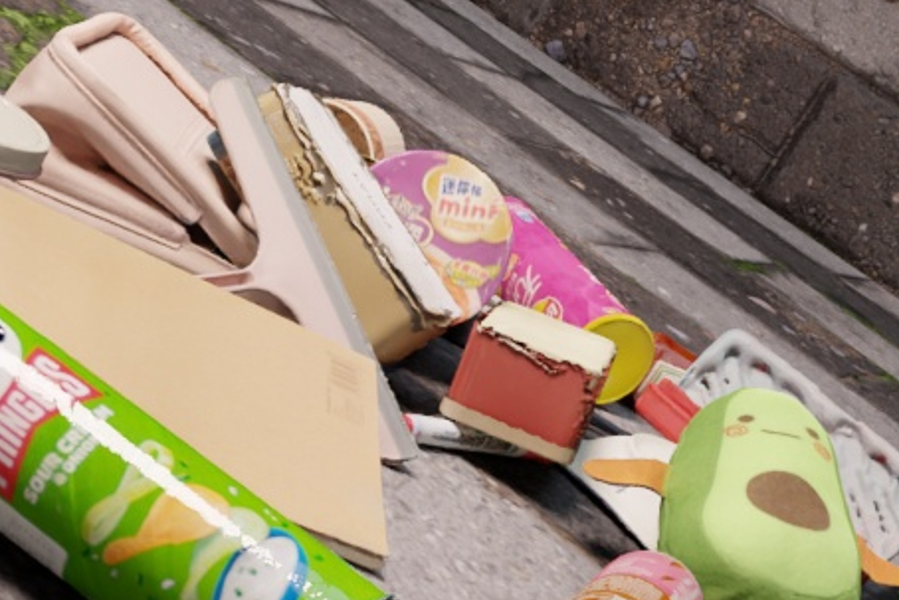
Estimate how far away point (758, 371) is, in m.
1.331
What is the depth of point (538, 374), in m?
1.067
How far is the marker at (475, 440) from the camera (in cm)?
106.4
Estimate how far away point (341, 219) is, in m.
1.030
